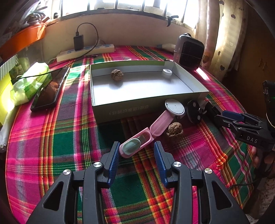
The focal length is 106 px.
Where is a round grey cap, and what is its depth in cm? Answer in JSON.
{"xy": [174, 107], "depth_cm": 14.9}
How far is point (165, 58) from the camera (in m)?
0.40
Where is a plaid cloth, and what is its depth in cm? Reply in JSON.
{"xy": [68, 137], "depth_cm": 12.8}
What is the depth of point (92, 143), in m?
0.13
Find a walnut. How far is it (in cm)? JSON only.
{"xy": [175, 128], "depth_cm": 13.2}
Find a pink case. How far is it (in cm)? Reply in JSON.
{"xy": [137, 145], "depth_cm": 11.3}
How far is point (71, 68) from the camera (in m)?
0.26
